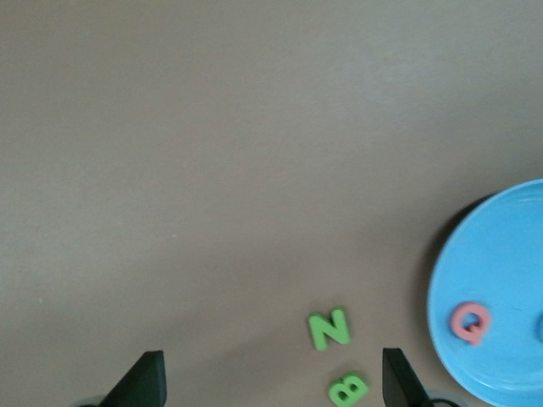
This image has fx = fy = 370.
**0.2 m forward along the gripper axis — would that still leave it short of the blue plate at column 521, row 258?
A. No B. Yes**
A

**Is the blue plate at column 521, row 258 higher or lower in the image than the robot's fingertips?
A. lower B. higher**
B

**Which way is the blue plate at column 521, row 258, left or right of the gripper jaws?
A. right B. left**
A

